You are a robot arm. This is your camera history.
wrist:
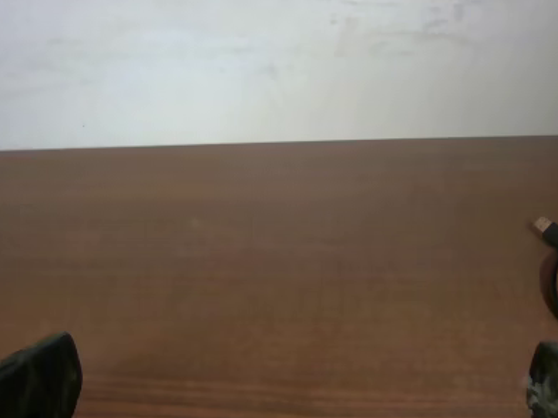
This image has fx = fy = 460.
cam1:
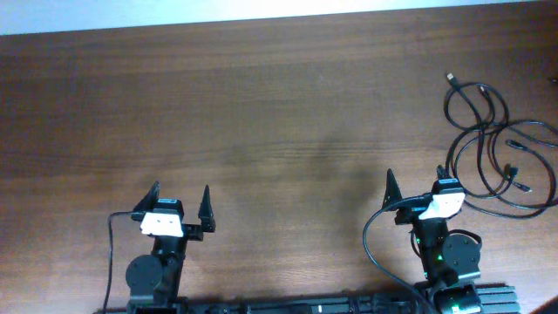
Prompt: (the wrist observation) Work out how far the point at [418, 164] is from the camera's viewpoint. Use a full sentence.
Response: Along the camera's viewing axis, the point at [418, 164] is 21.6 inches out.

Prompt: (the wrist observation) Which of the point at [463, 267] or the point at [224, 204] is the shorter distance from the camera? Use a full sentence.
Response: Weighing the point at [463, 267] against the point at [224, 204] for camera distance, the nearer is the point at [463, 267].

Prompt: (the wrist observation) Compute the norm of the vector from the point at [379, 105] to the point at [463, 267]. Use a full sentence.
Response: The distance separating the point at [379, 105] and the point at [463, 267] is roughly 11.4 inches.

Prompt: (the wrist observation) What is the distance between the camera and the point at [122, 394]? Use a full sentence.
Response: The point at [122, 394] has a depth from the camera of 11.9 inches.

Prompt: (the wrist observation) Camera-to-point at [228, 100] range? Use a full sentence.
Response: The range from the camera to the point at [228, 100] is 24.3 inches.

